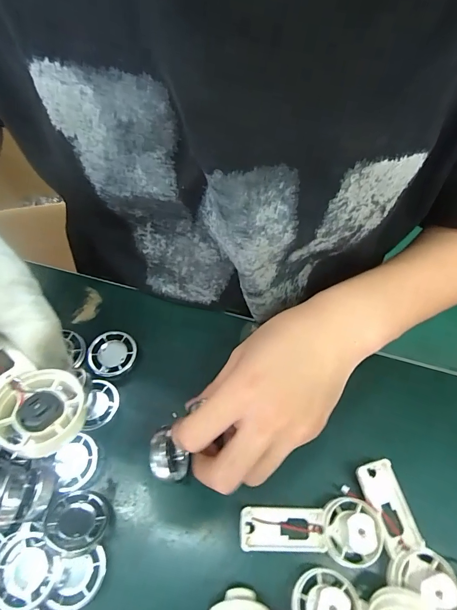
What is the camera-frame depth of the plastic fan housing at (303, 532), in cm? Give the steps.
Edge pixels: (239, 516), (384, 538)
Real size across the line of sight: about 9.6 cm
Size in pixels = sqrt((384 - 239)^2 + (538 - 516)^2) = 147 px
Focal length: about 350 px
Distance = focal length * real size / size in pixels = 350 * 9.6 / 147 = 22.9 cm
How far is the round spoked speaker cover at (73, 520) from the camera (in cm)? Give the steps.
Edge pixels: (42, 524), (112, 524)
Real size across the line of sight: about 4.5 cm
Size in pixels = 112 - 42 = 70 px
Distance = focal length * real size / size in pixels = 350 * 4.5 / 70 = 22.5 cm
